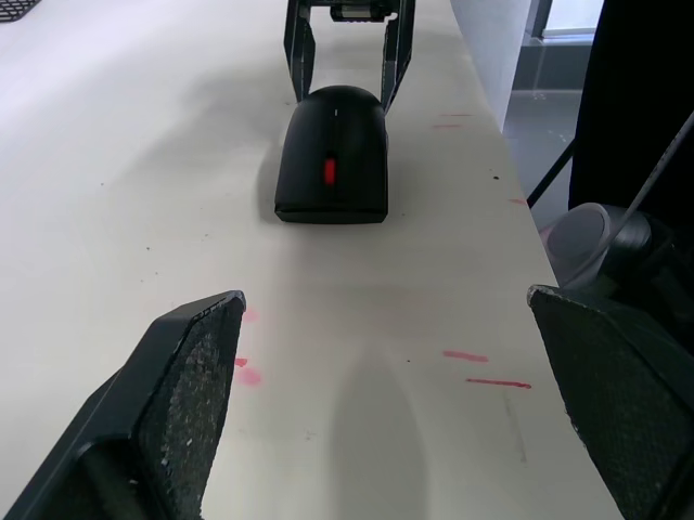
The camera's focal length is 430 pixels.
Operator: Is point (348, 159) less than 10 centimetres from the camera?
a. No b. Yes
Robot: a.
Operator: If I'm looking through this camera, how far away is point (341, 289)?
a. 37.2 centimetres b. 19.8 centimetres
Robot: b.
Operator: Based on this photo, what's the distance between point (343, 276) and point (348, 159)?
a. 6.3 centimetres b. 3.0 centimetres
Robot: a.
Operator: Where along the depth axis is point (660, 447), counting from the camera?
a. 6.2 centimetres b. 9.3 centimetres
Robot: a.
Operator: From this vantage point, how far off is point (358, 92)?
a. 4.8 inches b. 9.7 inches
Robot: b.
